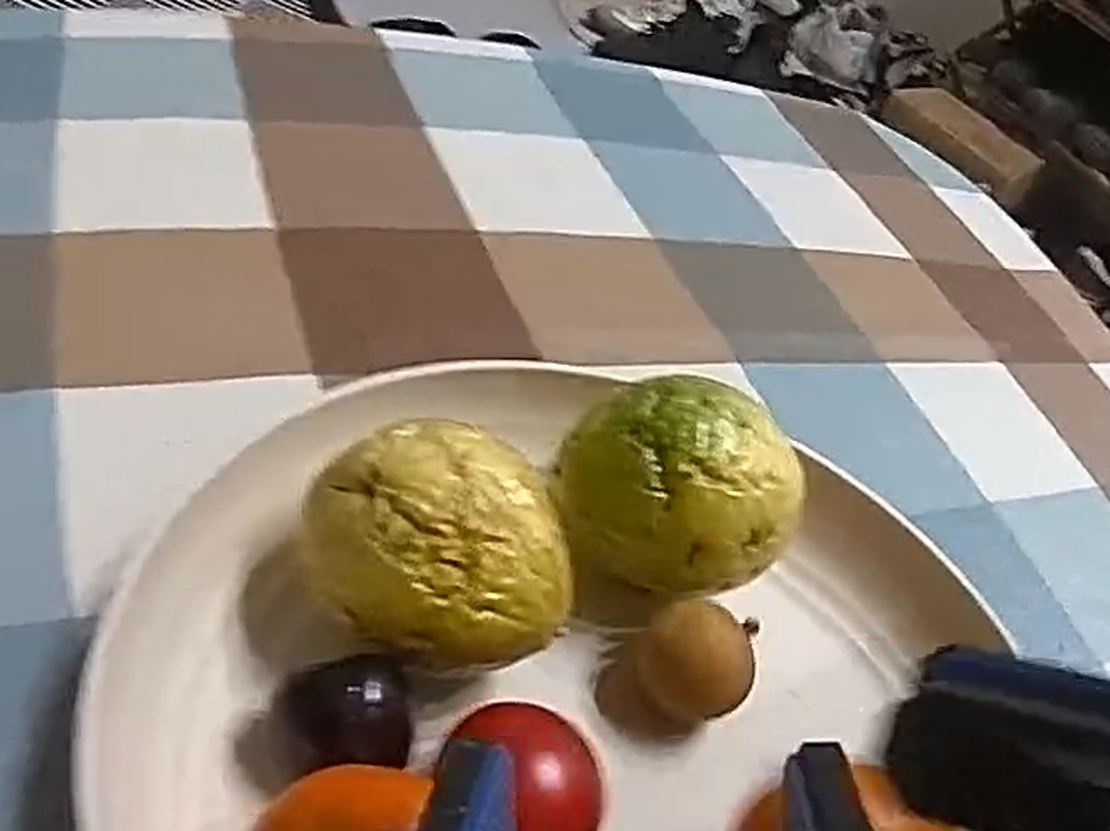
From the viewpoint of this photo, the brown round fruit at (691, 656) is 8.0 inches away.
The brown round fruit at (691, 656) has a width of 1.0 inches.
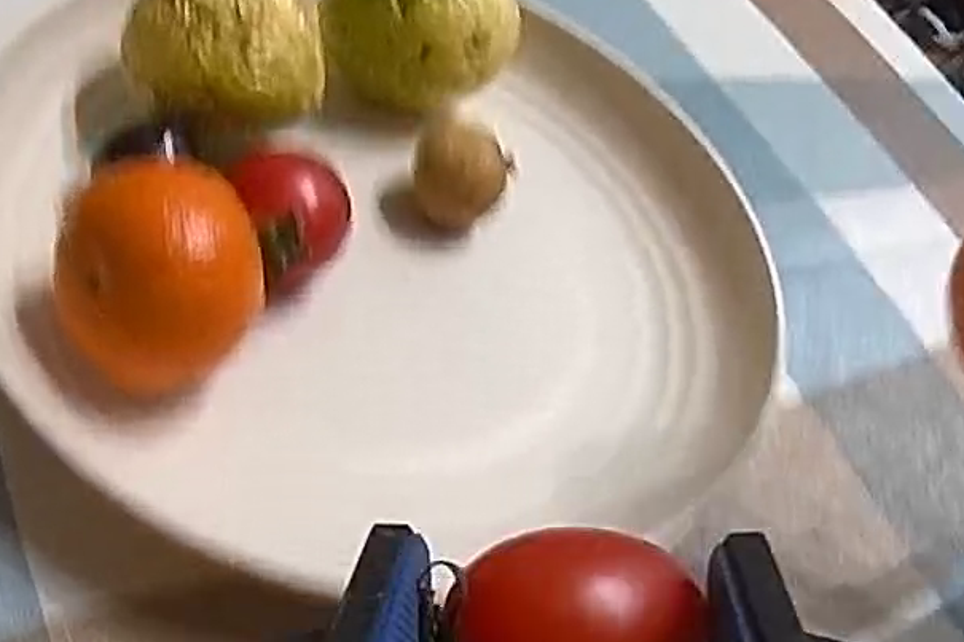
From the viewpoint of this photo, the small brown fruit at (464, 169) is 9.2 inches away.
The small brown fruit at (464, 169) has a width of 0.9 inches.
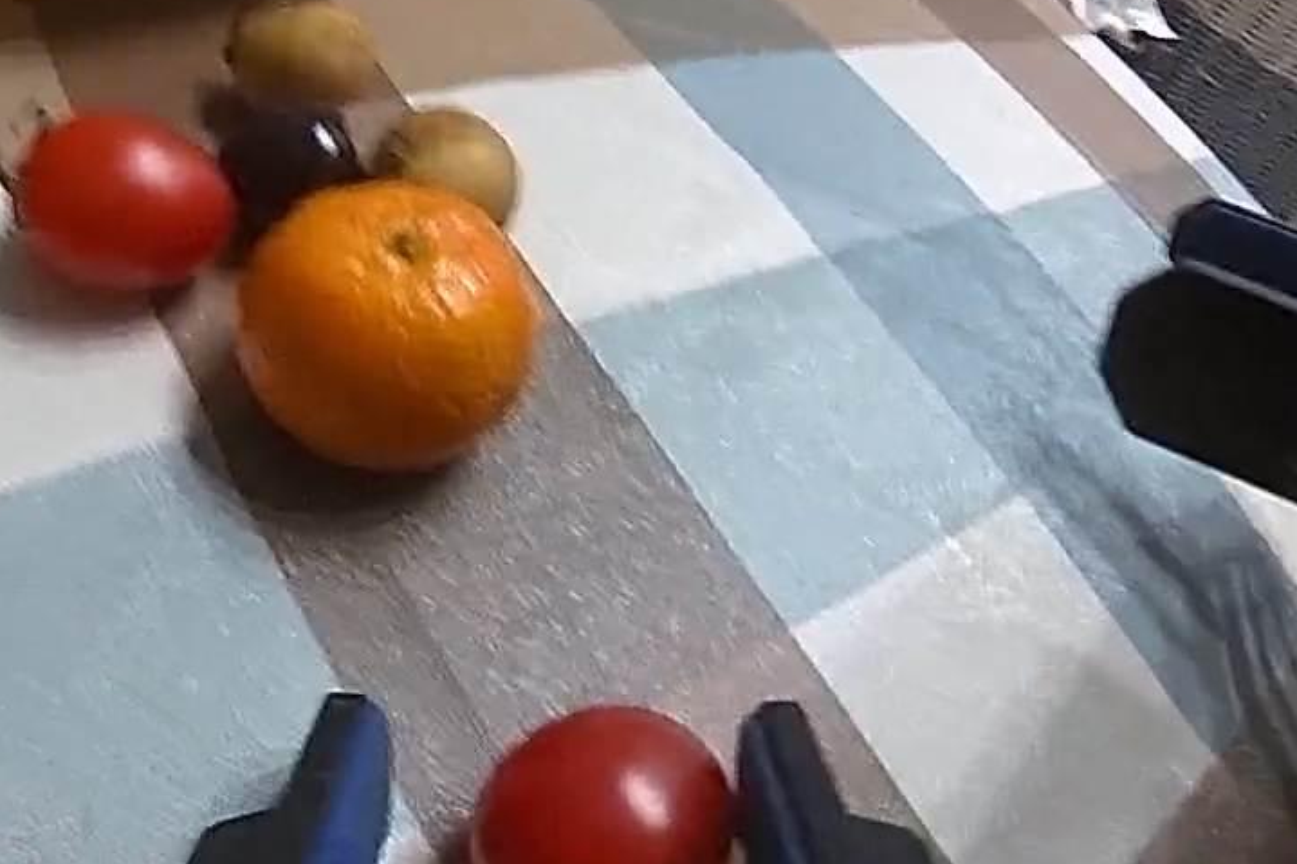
From the viewpoint of this photo, the orange at (385, 305) is 5.5 inches away.
The orange at (385, 305) has a width of 1.6 inches.
